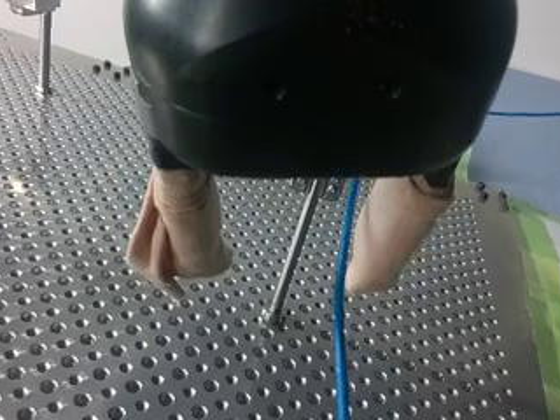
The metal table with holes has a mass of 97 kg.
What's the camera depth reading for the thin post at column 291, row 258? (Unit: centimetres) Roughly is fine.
35 centimetres.

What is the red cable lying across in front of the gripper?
The cable is blue, not red.

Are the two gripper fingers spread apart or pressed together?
Spread apart

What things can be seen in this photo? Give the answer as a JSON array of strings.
["metal table with holes", "metal posts", "cable", "black gripper body", "two tan-covered gripper fingers", "small dark round objects", "green tape"]

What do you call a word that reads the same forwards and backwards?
A palindrome

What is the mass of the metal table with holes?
The metal table with holes has a mass of 97 kg.

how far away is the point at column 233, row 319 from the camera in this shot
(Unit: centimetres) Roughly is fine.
36 centimetres.

